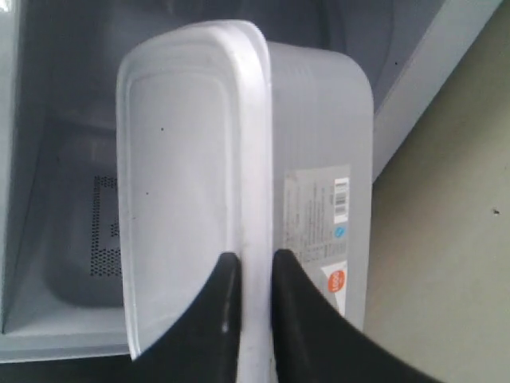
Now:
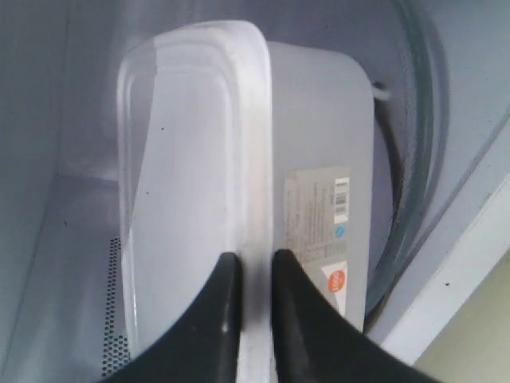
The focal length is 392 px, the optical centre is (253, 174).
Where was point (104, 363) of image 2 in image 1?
[92, 266]
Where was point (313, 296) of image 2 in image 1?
on the gripper
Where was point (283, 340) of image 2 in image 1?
on the gripper
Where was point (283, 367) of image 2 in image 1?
on the gripper
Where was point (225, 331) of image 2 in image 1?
on the gripper
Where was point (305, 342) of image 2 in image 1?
on the gripper
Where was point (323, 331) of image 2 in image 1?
on the gripper
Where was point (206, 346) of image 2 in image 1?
on the gripper
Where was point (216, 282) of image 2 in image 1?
on the gripper
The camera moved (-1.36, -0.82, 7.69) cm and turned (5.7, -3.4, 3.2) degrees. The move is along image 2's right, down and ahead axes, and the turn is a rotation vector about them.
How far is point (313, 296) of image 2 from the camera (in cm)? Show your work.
Same point in image 1: it moves with the camera, so can't triangulate
Depth ≈ 8.8 cm
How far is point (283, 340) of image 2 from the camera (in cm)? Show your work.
Same point in image 1: it moves with the camera, so can't triangulate
Depth ≈ 8.8 cm
